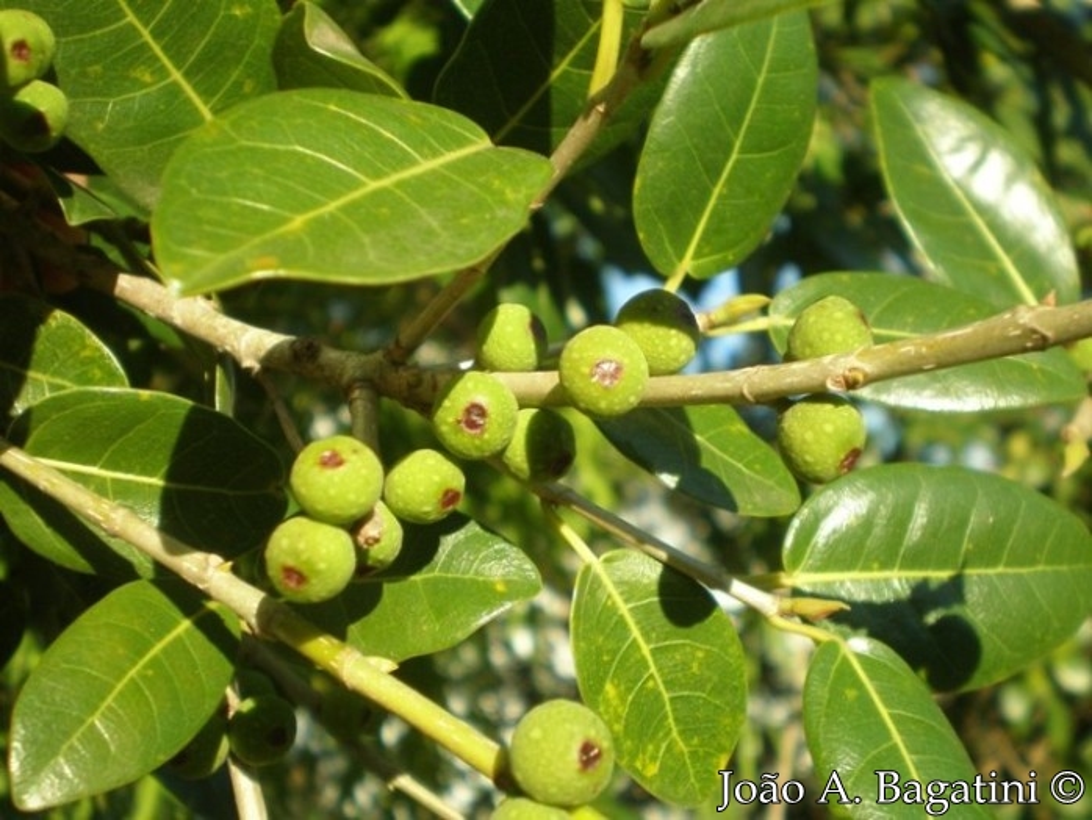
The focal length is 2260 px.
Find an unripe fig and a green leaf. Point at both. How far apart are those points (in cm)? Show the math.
Unripe fig: at (562, 753), depth ≈ 34.9 cm
Green leaf: at (337, 194), depth ≈ 33.6 cm
Gap in the image plane ≈ 9.1 cm
Depth gap = 34.9 − 33.6 = 1.3 cm
Distance = √(gap in the image plane² + depth gap²) = √(9.1² + 1.3²) = 9.2 cm
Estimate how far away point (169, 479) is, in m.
0.430
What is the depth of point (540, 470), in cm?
40.9
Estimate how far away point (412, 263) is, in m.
0.323
